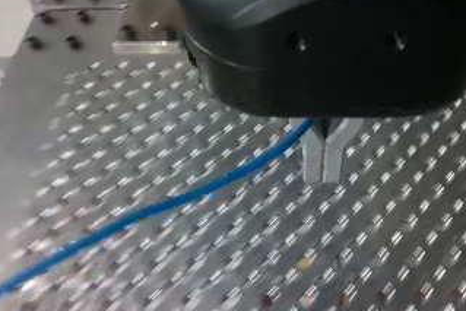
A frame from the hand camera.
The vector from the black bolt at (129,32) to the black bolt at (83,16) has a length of 46 millimeters.
